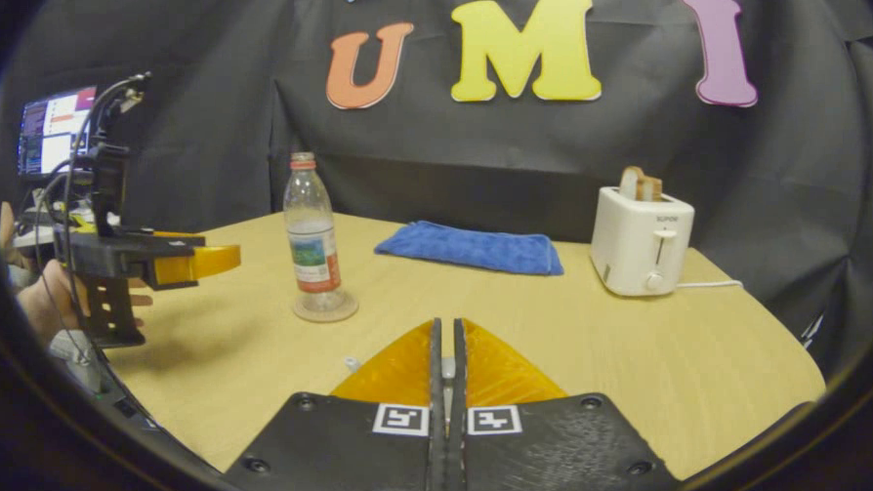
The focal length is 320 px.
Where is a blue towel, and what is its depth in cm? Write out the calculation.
Position in the image: (500, 252)
Edges: (390, 237), (558, 257)
Apparent span = √((558 − 390)² + (257 − 237)²) = 169 px
Actual span ≈ 35.3 cm
Distance = focal length × actual span / apparent span = 320 × 35.3 / 169 = 66.8 cm
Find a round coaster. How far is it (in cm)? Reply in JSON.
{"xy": [313, 315], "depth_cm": 37.1}
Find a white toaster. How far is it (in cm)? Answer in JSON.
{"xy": [643, 229], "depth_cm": 40.0}
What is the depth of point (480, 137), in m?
0.766
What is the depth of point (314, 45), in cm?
103.9
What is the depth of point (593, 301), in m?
0.437
